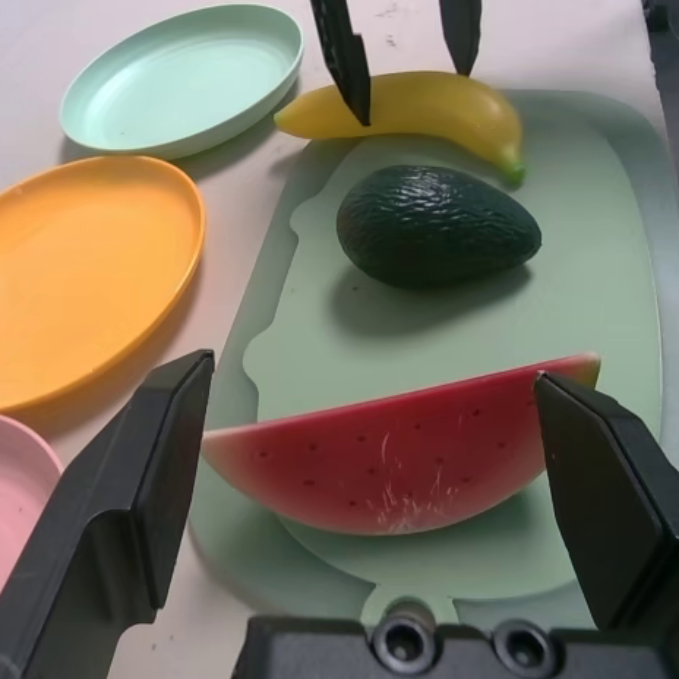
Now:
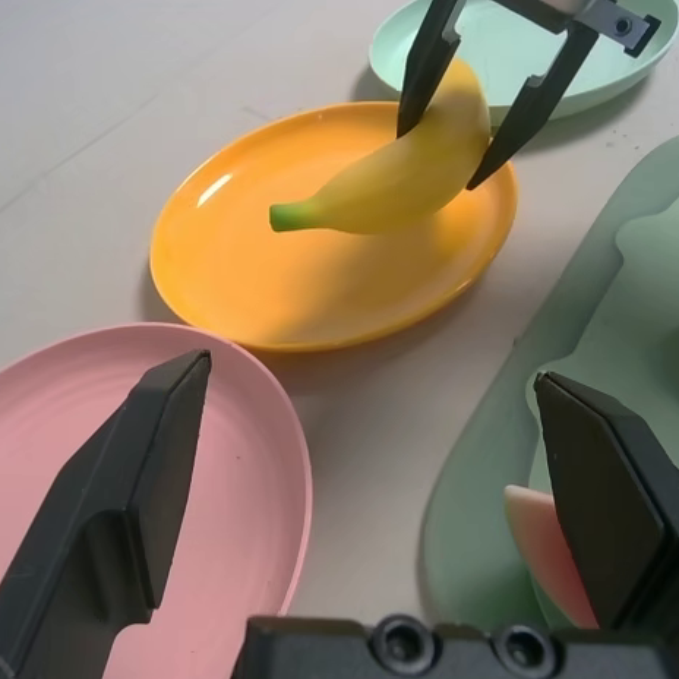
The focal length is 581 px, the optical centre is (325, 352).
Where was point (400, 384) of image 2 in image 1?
hidden
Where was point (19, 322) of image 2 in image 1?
out of view
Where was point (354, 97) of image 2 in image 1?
[56, 163]
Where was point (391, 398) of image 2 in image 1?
hidden
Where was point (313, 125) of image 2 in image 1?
[20, 198]
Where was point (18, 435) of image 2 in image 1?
out of view
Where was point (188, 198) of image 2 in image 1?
out of view
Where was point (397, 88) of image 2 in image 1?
[88, 147]
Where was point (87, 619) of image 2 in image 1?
on the gripper
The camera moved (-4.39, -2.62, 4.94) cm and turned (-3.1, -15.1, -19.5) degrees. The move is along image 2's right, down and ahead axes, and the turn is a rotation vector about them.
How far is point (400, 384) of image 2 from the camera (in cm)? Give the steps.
Same point in image 1: hidden, so can't triangulate
Depth by eye ≈ 25.4 cm
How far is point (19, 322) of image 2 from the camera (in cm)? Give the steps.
Same point in image 1: out of view, so can't triangulate
Depth by eye ≈ 35.5 cm
